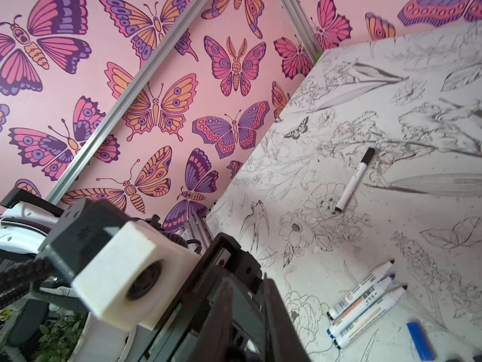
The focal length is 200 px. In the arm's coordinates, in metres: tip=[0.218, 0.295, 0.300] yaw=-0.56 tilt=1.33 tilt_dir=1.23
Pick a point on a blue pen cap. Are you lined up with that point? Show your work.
Blue pen cap: pixel (421, 343)
Where the gripper would land if it went straight down: (402, 350)
Error right in the picture ~ 0.024 m
Error up in the picture ~ 0.003 m
Picture right, in the arm's axes = (cos(yaw), sin(yaw)) = (cos(-0.56), sin(-0.56)) = (0.847, -0.531)
Picture up, in the arm's axes = (-sin(yaw), cos(yaw)) = (0.531, 0.847)
Move = error right * picture right + error up * picture up = 0.024 * (0.847, -0.531) + 0.003 * (0.531, 0.847) = (0.022, -0.010) m
New position = tip + move = (0.218, 0.295) + (0.022, -0.010) = (0.240, 0.285) m
Length of the move = sqrt(0.022**2 + (-0.010)**2) = 0.024 m
Lined up (within 0.02 m)? 0.024 >= 0.02, so no
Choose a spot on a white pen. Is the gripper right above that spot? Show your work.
White pen: pixel (361, 167)
Where the gripper would land if it went straight down: (402, 350)
Error right in the picture ~ 0.057 m, ignoring height (the point only appears left of the landing spot because of the viewpoint)
Error up in the picture ~ 0.253 m
Picture right, in the arm's axes = (cos(yaw), sin(yaw)) = (cos(-0.56), sin(-0.56)) = (0.847, -0.531)
Picture up, in the arm's axes = (-sin(yaw), cos(yaw)) = (0.531, 0.847)
Move = error right * picture right + error up * picture up = 0.057 * (0.847, -0.531) + 0.253 * (0.531, 0.847) = (0.183, 0.184) m
New position = tip + move = (0.218, 0.295) + (0.183, 0.184) = (0.401, 0.479) m
Length of the move = sqrt(0.183**2 + 0.184**2) = 0.260 m
Lined up (within 0.02 m)? 0.260 >= 0.02, so no
